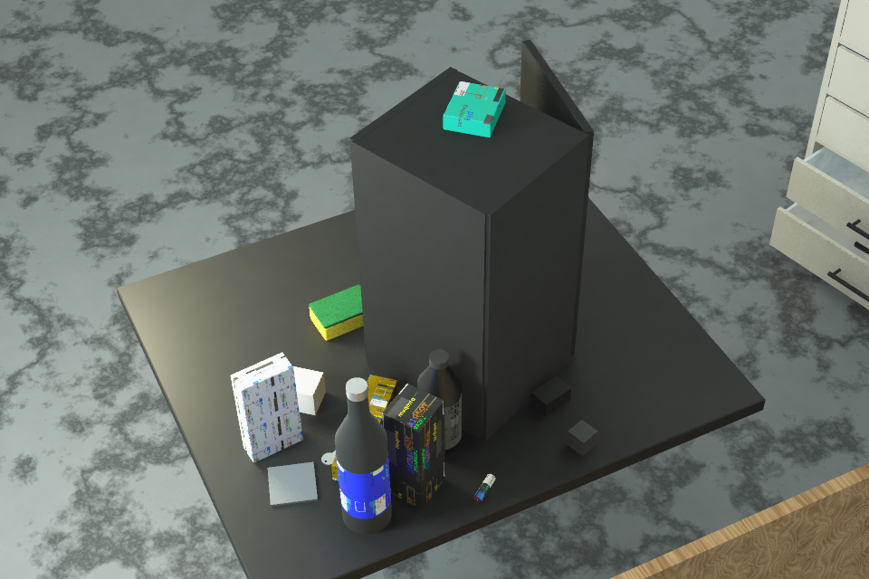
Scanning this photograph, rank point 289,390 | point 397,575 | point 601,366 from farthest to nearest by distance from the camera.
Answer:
point 397,575
point 601,366
point 289,390

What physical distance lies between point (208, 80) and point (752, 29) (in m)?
1.66

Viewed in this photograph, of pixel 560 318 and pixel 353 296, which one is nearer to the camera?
pixel 560 318

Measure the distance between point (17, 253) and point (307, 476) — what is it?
1.66 meters

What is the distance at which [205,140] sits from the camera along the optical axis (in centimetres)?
380.9

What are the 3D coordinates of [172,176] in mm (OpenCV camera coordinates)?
(-716, -308, 3699)

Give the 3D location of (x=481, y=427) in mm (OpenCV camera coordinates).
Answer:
(75, 221, 2167)

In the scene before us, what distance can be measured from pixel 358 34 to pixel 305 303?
6.335ft

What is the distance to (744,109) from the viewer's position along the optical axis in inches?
152.65

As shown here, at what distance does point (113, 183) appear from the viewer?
3.68 meters

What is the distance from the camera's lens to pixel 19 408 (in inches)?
122.82

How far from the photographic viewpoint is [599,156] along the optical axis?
3.74m

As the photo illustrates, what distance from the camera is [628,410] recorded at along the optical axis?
87.75 inches

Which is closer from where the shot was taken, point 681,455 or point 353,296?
point 353,296

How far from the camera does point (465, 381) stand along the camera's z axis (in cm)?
212.0

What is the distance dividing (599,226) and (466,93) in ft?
2.09

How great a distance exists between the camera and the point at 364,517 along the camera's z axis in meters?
2.03
